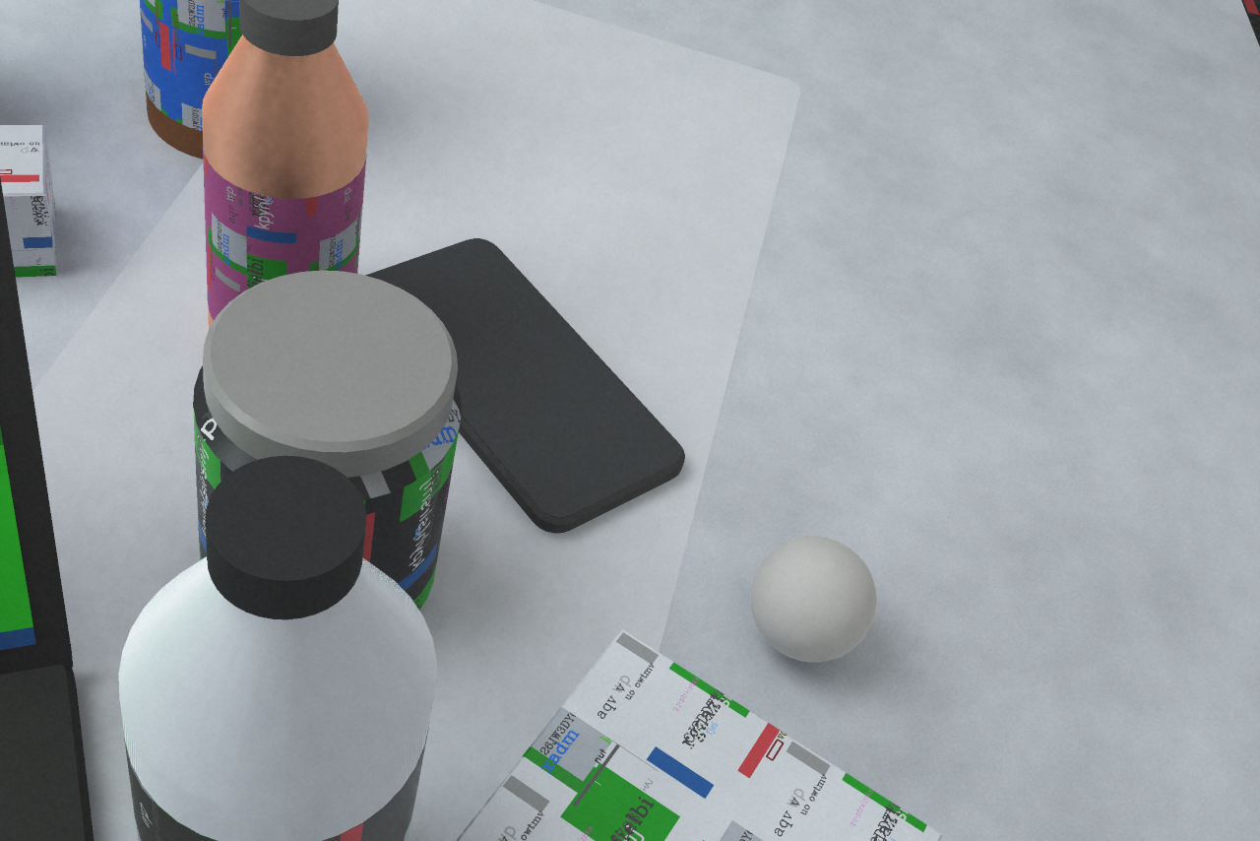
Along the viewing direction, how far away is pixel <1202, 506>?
58.3cm.
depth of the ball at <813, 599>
46.3cm.
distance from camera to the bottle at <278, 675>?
27.9cm.
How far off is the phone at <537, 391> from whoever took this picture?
54.0cm.
